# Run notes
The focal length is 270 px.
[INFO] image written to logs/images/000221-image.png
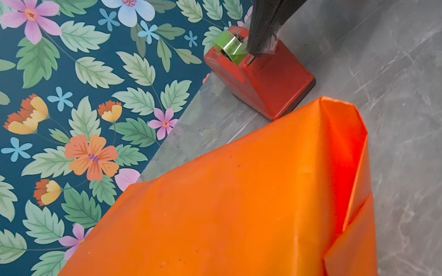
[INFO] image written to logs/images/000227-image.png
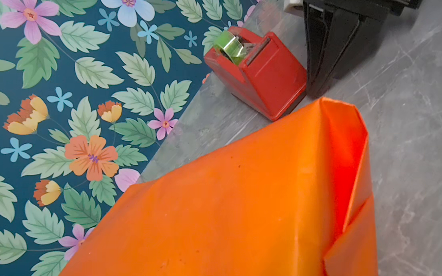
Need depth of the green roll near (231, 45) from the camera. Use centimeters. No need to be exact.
32 centimetres

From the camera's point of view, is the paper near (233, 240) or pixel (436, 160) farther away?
Pixel (436, 160)

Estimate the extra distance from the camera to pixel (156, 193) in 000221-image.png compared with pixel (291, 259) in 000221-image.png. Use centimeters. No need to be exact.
11 centimetres

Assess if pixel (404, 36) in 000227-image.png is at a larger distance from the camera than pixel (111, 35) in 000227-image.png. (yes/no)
No

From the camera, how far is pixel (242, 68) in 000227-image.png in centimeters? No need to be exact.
26 centimetres

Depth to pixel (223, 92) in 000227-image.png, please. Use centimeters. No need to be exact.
46 centimetres

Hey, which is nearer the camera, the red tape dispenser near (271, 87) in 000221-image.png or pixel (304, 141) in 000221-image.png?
Pixel (304, 141) in 000221-image.png

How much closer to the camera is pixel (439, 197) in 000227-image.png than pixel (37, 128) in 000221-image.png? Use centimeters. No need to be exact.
36 centimetres

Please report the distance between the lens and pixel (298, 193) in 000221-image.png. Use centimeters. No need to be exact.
9 centimetres

